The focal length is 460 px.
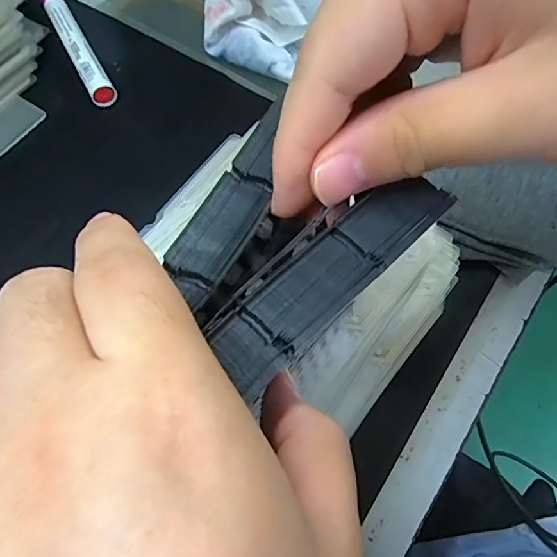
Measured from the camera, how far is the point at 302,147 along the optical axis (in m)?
0.121

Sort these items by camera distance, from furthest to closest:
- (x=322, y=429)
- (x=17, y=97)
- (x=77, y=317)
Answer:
(x=17, y=97)
(x=322, y=429)
(x=77, y=317)

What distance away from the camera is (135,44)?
35.7 cm

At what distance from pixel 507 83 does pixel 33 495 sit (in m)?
0.120

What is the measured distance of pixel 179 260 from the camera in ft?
0.410

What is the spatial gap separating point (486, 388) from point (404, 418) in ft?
0.169

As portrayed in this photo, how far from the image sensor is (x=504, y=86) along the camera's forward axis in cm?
10.1

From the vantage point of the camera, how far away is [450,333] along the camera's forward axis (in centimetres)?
26.5

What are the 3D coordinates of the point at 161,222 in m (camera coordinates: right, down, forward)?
(-0.063, -0.030, 0.256)

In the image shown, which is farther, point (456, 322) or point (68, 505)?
point (456, 322)

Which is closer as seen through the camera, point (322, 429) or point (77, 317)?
point (77, 317)

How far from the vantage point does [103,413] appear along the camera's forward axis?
8.2cm

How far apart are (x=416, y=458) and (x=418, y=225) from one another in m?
0.155

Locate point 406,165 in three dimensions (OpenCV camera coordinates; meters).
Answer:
(0.033, -0.029, 0.120)

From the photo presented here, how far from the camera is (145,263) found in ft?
0.358

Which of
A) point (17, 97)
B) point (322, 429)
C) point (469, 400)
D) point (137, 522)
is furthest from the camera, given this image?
point (17, 97)

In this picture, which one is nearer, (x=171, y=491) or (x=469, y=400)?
(x=171, y=491)

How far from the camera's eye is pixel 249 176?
13.7 cm

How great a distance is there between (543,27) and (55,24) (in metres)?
0.356

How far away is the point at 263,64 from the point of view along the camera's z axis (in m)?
0.333

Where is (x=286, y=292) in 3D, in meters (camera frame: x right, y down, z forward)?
(0.002, 0.004, 0.123)

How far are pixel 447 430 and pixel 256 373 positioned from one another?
0.561ft

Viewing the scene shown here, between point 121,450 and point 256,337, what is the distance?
4.8 cm
